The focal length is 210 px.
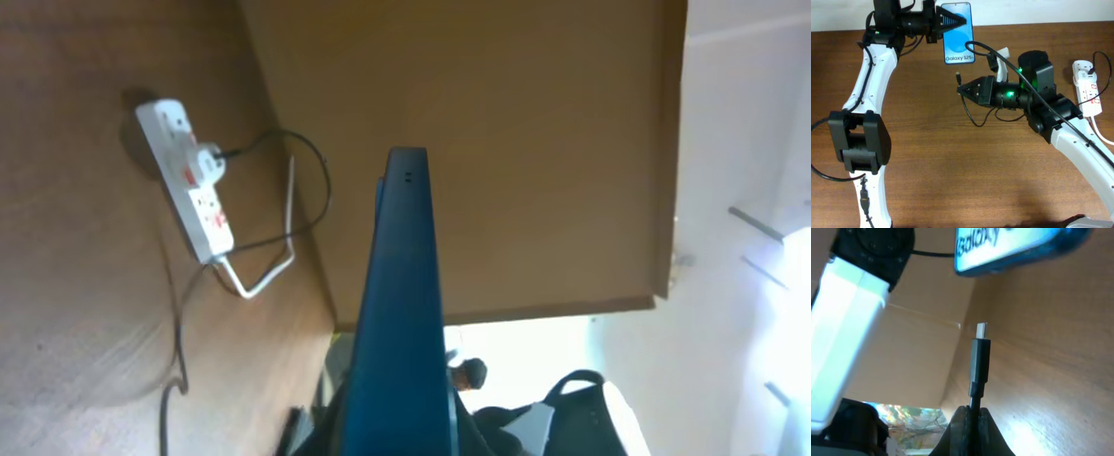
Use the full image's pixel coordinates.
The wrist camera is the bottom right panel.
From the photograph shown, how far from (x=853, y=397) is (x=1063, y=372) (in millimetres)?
750

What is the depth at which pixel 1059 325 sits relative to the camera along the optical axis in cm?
41.1

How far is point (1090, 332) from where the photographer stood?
34.6cm

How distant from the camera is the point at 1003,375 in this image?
0.55m

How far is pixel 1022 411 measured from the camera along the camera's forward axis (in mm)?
454

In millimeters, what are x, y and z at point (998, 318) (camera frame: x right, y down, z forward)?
(115, -72, 637)

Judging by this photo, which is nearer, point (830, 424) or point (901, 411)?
point (830, 424)

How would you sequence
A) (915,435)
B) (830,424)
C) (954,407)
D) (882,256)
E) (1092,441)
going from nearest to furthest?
(882,256) < (830,424) < (1092,441) < (954,407) < (915,435)

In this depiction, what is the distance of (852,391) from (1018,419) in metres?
0.63

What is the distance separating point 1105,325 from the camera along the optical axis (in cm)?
32.3

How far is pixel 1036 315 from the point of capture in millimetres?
484

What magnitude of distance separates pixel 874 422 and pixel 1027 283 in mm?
471

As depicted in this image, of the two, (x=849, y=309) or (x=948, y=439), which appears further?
(x=849, y=309)

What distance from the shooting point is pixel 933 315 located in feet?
2.81

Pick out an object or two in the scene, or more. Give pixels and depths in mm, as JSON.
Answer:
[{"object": "phone", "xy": [1016, 247], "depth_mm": 57}, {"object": "connector", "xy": [979, 357], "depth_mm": 89}]

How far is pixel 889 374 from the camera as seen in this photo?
2.716 ft

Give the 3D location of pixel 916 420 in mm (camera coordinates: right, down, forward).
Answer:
(-514, 885, 2361)

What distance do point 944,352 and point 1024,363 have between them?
0.47 m
